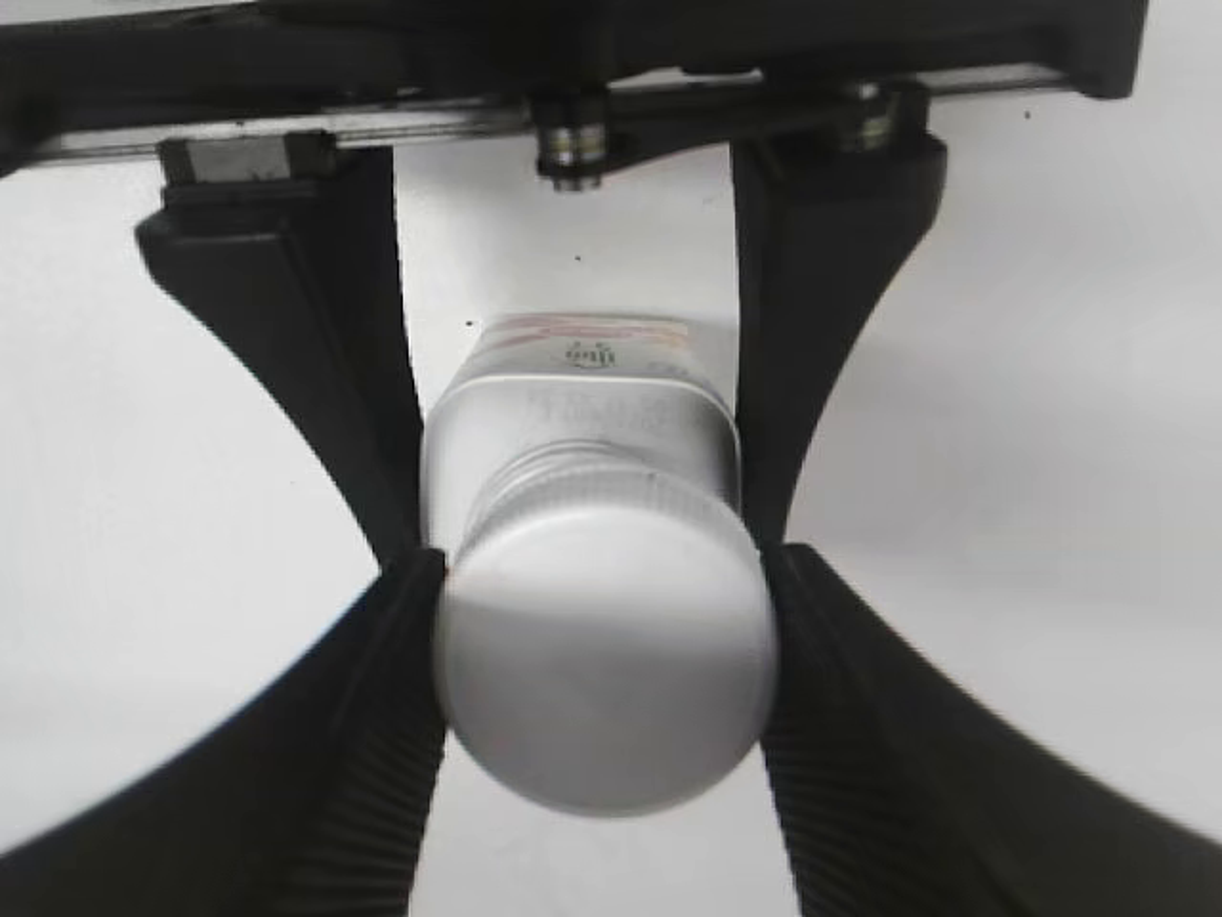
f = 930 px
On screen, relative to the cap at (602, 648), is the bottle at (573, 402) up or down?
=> up
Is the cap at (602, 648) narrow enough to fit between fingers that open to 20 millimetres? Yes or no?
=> No
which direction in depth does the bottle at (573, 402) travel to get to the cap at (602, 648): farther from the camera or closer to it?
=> closer
